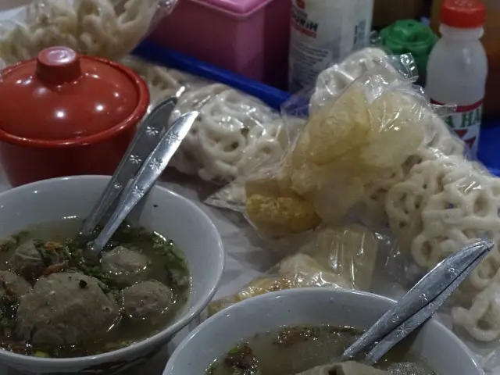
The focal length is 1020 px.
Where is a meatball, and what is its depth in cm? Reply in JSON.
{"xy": [66, 310], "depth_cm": 61.7}
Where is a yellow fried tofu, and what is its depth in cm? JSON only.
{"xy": [280, 215], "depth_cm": 74.4}
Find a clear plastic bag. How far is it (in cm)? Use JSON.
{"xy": [318, 265], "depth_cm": 72.4}
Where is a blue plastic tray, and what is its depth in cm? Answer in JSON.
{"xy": [210, 73], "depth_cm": 89.3}
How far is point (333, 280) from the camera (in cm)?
70.3
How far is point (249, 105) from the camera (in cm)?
85.0
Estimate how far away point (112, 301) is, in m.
0.644
